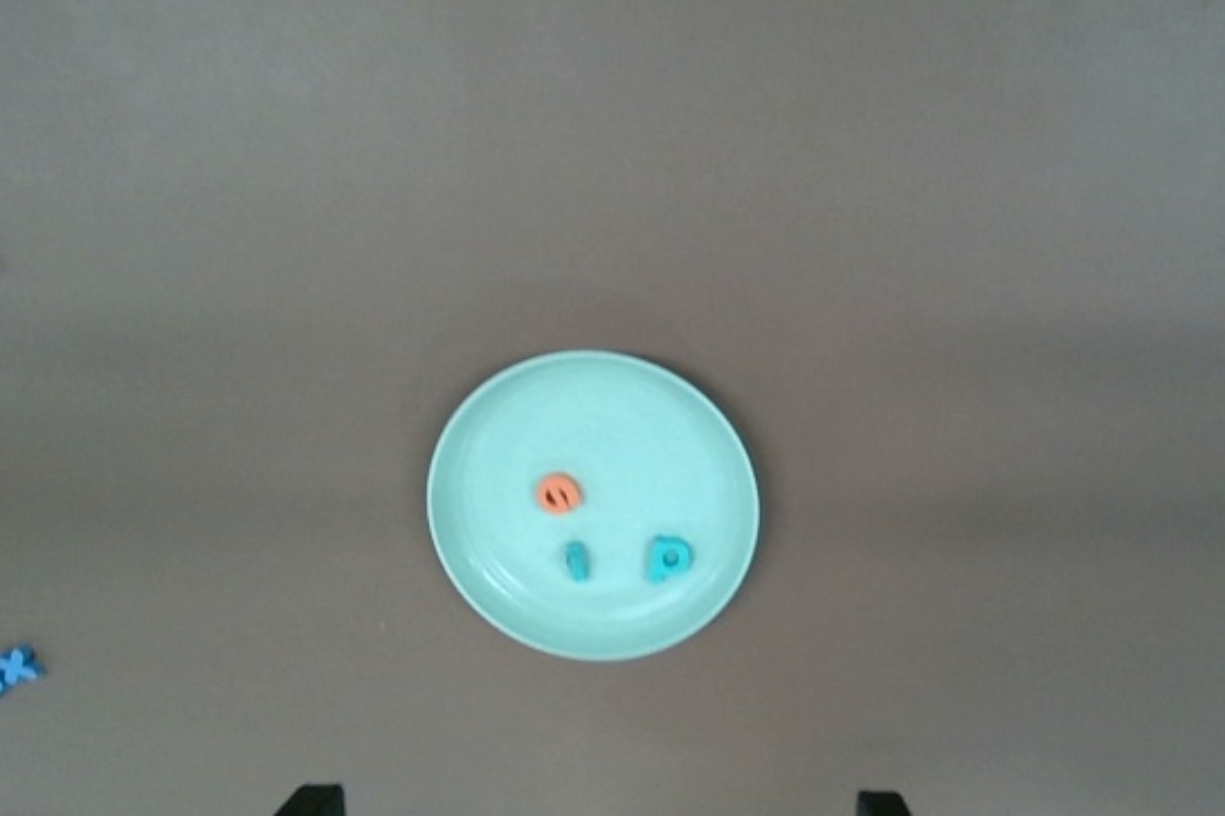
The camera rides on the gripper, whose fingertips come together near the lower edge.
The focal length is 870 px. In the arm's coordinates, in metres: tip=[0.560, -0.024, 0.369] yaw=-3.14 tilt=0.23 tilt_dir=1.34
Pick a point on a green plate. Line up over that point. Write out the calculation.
Green plate: at (482, 434)
Where the gripper would land: (672, 392)
Gap right in the image ≈ -0.115 m
Gap up in the image ≈ -0.028 m
Image right, in the arm's axes = (cos(yaw), sin(yaw)) = (cos(-3.14), sin(-3.14)) = (-1.000, -0.002)
Image up, in the arm's axes = (-sin(yaw), cos(yaw)) = (0.002, -1.000)
Move = gap right × image right + gap up × image up = -0.115 × (-1.000, -0.002) + (-0.028) × (0.002, -1.000) = (0.115, 0.028) m
Goal = tip + move = (0.560, -0.024) + (0.115, 0.028) = (0.675, 0.004) m
Length of the move = √(0.115² + 0.028²) = 0.118 m
Lined up before moving (within 0.02 m)? 0.118 ≥ 0.02, so no
